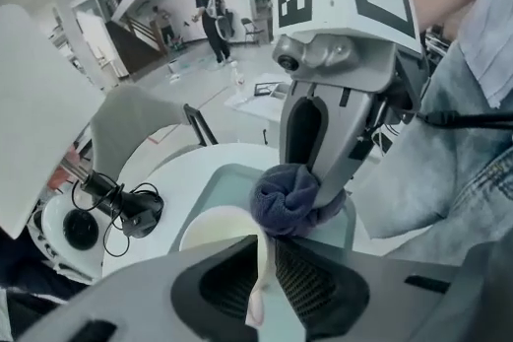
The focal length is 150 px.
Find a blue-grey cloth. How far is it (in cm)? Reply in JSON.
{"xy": [284, 193], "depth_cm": 9.6}
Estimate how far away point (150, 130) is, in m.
0.56
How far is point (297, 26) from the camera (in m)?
0.07
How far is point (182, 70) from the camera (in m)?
2.82
